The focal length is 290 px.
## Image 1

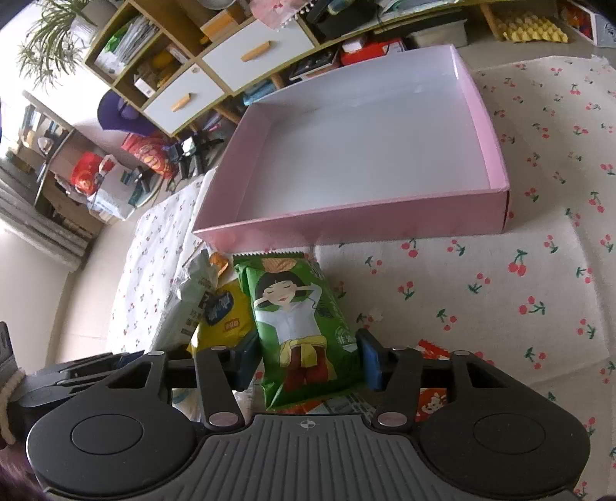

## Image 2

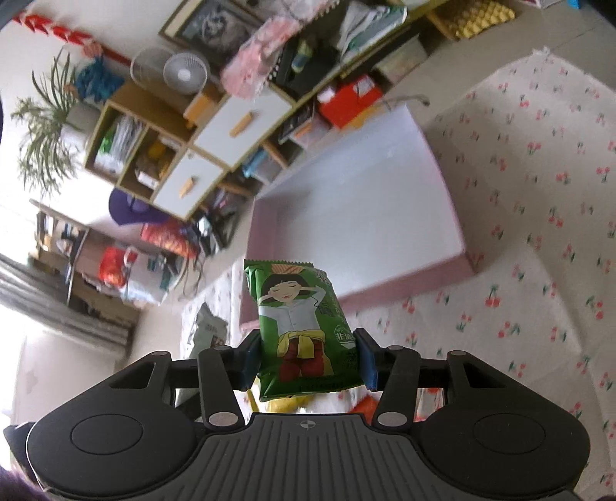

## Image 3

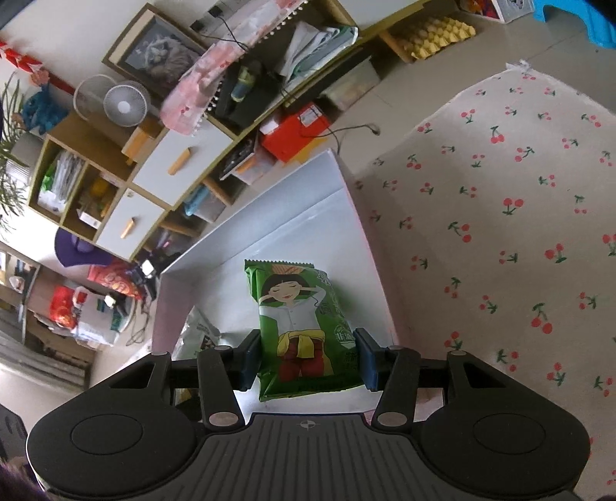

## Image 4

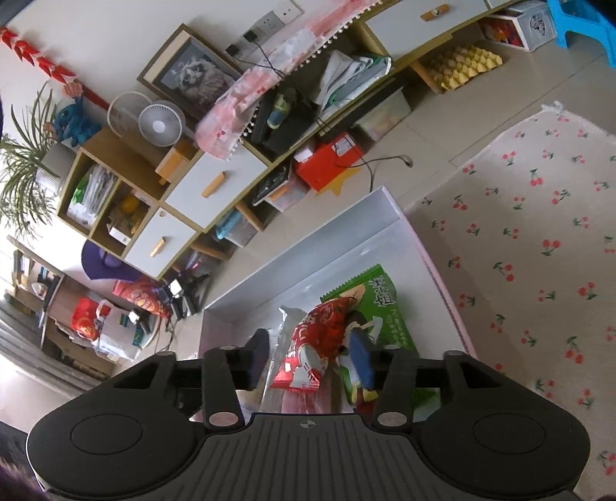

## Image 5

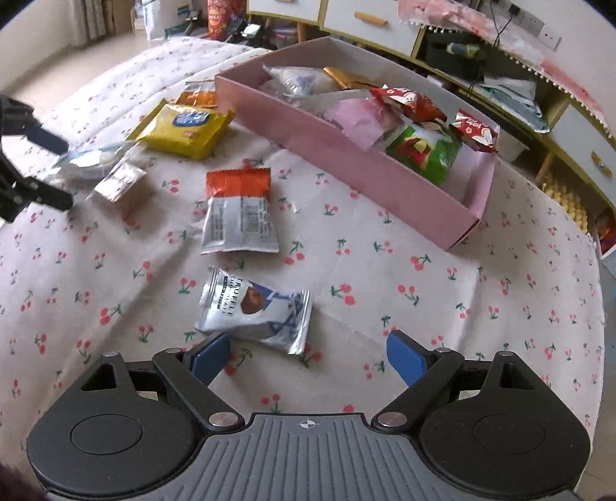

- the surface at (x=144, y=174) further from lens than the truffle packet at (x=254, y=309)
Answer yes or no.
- Yes
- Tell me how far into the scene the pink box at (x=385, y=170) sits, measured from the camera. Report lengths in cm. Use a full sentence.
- The pink box at (x=385, y=170) has a depth from the camera of 19.0cm.
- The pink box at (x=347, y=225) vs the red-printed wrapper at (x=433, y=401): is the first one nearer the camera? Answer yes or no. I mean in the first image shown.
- No
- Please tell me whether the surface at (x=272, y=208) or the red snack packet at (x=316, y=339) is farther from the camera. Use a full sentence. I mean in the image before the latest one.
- Looking at the surface at (x=272, y=208) and the red snack packet at (x=316, y=339), the one further back is the surface at (x=272, y=208).
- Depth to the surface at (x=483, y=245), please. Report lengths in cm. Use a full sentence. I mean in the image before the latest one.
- By my estimate, the surface at (x=483, y=245) is 19.3cm from the camera.
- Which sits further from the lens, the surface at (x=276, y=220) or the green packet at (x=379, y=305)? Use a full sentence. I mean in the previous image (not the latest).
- Given the green packet at (x=379, y=305) and the surface at (x=276, y=220), the farther one from the lens is the surface at (x=276, y=220).
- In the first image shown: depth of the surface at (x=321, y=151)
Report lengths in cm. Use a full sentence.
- The surface at (x=321, y=151) sits 27.4cm from the camera.
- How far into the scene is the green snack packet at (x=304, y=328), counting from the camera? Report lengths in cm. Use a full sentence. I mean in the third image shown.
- The green snack packet at (x=304, y=328) lies at roughly 13.0cm from the camera.
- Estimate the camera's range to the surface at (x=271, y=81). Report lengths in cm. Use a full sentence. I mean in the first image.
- The distance from the camera to the surface at (x=271, y=81) is 93.5cm.
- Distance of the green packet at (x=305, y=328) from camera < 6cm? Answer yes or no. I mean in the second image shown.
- No
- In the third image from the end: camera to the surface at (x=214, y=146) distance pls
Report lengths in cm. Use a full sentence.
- The distance from the camera to the surface at (x=214, y=146) is 86.4cm.
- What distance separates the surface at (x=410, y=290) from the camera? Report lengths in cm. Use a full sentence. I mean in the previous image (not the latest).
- The camera sees the surface at (x=410, y=290) at a depth of 21.9cm.
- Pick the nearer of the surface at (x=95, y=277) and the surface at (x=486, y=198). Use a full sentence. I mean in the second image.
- For the surface at (x=95, y=277) versus the surface at (x=486, y=198), closer to the camera is the surface at (x=486, y=198).
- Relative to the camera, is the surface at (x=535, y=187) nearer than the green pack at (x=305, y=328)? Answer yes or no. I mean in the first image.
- No
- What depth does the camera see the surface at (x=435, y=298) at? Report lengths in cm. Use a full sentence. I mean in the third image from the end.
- By my estimate, the surface at (x=435, y=298) is 16.5cm from the camera.
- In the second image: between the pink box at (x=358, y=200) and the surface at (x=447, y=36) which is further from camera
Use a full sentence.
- Of the pink box at (x=358, y=200) and the surface at (x=447, y=36), the one with the larger depth is the surface at (x=447, y=36).
